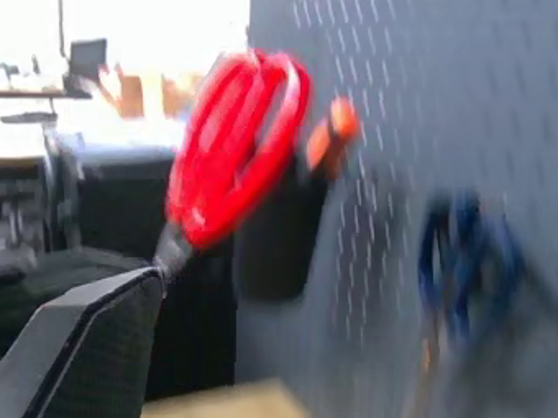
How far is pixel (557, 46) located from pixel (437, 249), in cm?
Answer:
Roughly 14.0 cm
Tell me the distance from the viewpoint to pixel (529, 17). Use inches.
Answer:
Roughly 12.9 in
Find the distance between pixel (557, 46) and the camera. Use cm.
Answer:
Roughly 31.2 cm
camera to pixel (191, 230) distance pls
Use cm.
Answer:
Roughly 26.8 cm
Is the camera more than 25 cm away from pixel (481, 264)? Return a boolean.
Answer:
True
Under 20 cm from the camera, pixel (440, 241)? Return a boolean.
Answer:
False
